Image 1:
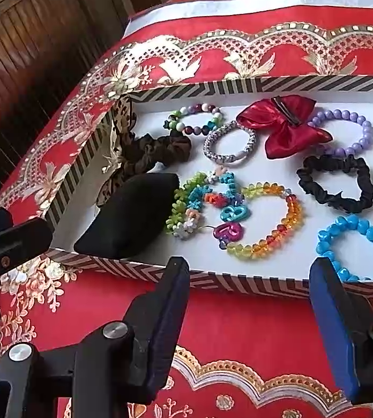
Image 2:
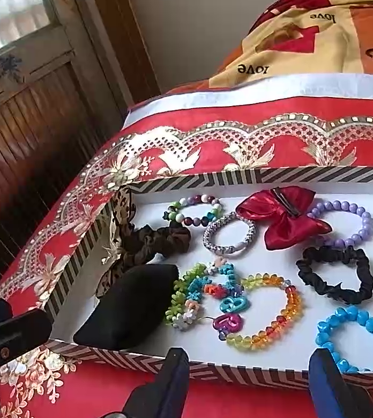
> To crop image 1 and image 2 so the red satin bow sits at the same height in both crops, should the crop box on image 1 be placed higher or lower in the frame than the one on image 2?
higher
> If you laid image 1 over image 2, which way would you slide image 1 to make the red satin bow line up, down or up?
down
